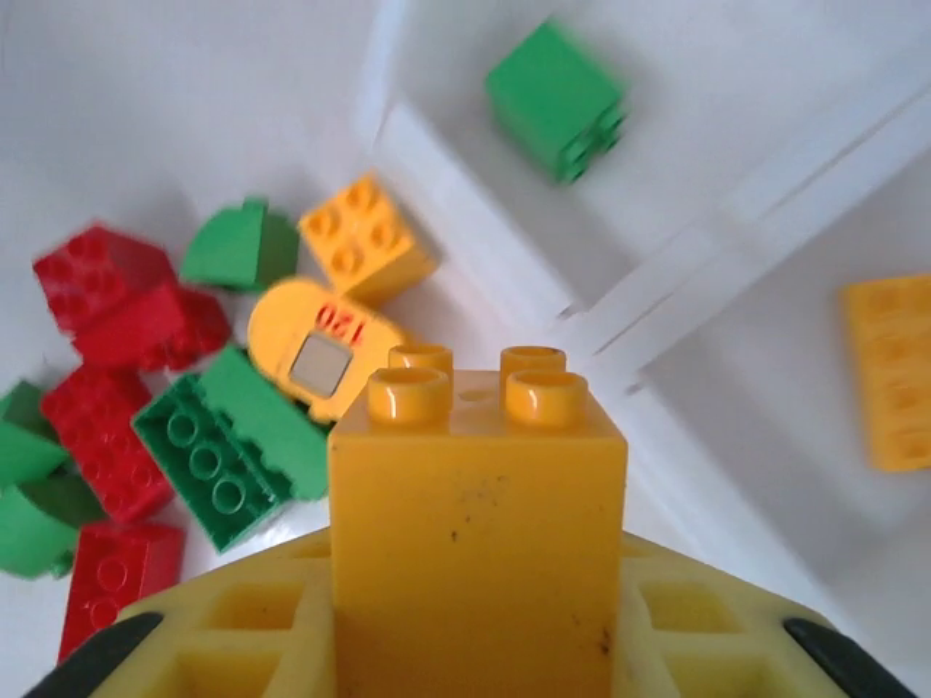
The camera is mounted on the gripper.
<question>If you cropped inward from the right edge of this photo, which would be cut off first, the green cube-like block @ column 31, row 451 or the yellow brick @ column 360, row 239?</question>
<answer>the yellow brick</answer>
<question>Starting at the green cube-like block @ column 31, row 451 in the picture, which horizontal direction leads away from the yellow brick @ column 360, row 239, right or left?</question>
<answer>left</answer>
